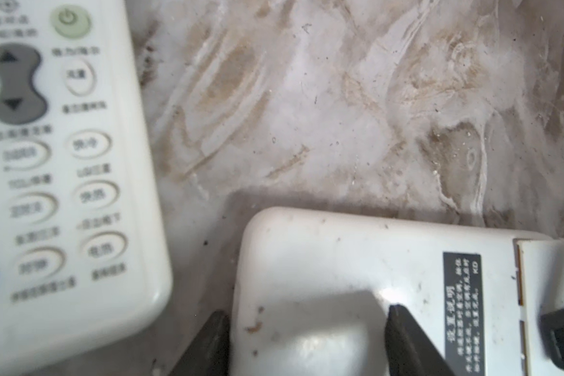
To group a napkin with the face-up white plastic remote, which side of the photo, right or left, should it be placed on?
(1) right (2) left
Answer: 2
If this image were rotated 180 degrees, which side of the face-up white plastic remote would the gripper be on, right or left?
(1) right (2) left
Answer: 2
